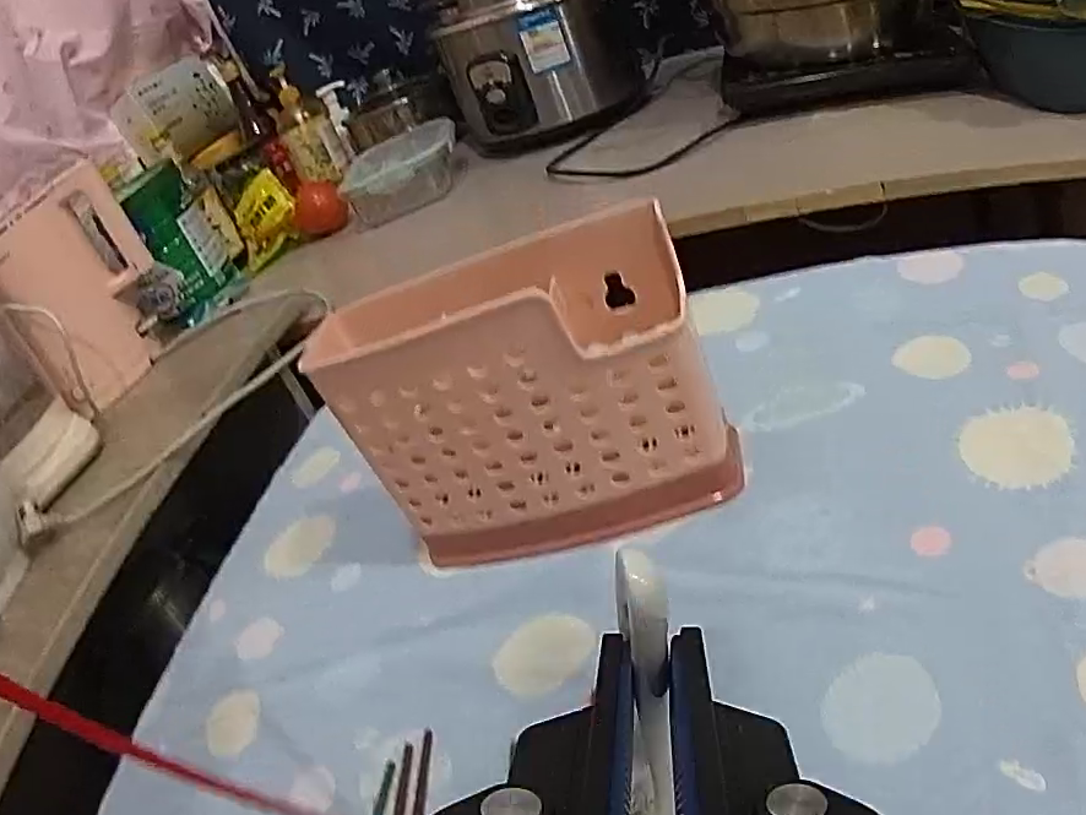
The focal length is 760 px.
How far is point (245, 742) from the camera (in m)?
0.365
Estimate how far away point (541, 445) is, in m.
0.364
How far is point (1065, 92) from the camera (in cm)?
57.1
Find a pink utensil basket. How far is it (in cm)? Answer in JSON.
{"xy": [527, 396], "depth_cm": 34.4}
